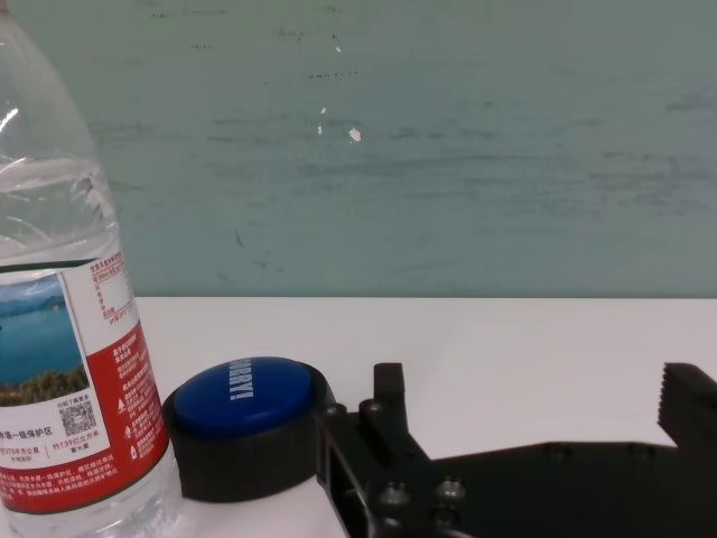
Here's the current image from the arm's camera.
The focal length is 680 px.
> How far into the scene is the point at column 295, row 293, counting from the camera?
53.9 cm
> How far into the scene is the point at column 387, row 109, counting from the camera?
46.9 cm
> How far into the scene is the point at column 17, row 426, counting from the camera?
22.5 cm
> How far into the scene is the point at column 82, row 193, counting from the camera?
22.9 cm
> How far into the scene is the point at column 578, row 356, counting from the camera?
39.4 cm
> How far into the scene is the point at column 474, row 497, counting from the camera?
10.7 cm
